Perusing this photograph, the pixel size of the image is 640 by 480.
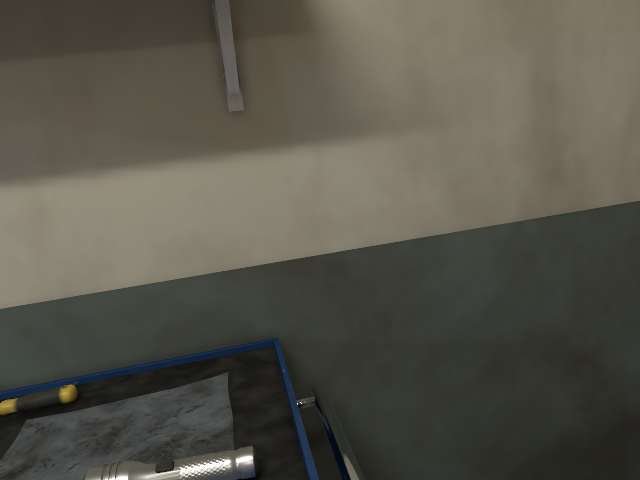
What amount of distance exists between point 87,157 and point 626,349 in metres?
1.062

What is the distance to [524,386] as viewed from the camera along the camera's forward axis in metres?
0.949

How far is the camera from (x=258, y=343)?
818 mm

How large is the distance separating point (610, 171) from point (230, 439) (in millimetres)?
815

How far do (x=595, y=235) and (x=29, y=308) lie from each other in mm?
995

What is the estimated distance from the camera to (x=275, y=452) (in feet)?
1.757

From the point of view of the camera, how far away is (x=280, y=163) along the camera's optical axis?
78.4 cm

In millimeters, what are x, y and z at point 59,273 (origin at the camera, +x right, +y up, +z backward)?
(-404, -52, -749)

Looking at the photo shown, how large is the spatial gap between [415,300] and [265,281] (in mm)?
273

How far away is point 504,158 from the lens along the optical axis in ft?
2.814

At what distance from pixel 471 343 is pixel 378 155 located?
39.7 centimetres

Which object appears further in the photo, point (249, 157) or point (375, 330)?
point (375, 330)

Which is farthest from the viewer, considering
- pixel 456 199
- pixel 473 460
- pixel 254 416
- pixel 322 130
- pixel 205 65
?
pixel 473 460

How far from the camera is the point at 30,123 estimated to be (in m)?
0.705

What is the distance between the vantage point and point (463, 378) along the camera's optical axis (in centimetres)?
91.9

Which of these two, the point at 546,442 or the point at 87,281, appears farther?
the point at 546,442

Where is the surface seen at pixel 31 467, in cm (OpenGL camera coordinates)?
(-33.6, -26.5, -56.3)

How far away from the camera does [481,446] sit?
95.5 centimetres

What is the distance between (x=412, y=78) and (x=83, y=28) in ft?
1.662

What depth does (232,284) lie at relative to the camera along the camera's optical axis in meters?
0.802

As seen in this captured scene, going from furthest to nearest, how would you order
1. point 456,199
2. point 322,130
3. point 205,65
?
point 456,199
point 322,130
point 205,65

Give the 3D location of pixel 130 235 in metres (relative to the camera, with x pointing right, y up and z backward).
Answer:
(-0.298, 0.007, -0.759)

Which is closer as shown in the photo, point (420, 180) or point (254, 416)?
point (254, 416)
